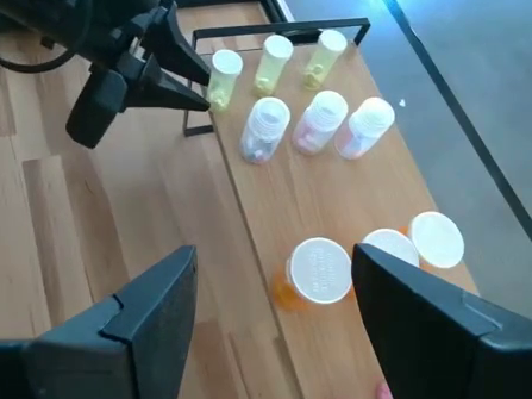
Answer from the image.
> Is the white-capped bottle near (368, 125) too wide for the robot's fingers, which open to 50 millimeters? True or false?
false
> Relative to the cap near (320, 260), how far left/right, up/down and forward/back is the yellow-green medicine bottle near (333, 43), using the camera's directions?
32 millimeters to the right, 188 millimeters up, 98 millimeters forward
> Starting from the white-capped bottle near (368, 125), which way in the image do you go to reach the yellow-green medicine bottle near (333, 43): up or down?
up
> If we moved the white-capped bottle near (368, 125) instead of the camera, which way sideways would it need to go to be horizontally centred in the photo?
left
